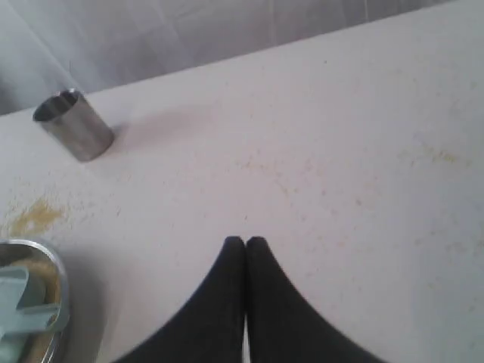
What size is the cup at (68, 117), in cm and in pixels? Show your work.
Physical span: about 10.6 cm
Edge pixels: (49, 98), (103, 152)
Apparent span = sqrt((103 - 49)^2 + (152 - 98)^2) = 76 px
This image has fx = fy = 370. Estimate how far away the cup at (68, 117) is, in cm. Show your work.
Depth = focal length * physical span / apparent span = 370 * 10.6 / 76 = 51.6 cm
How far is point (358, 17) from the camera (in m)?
0.590
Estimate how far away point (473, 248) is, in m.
0.290
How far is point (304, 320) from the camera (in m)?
0.072
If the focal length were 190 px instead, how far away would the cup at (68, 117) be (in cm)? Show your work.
Depth = focal length * physical span / apparent span = 190 * 10.6 / 76 = 26.5 cm
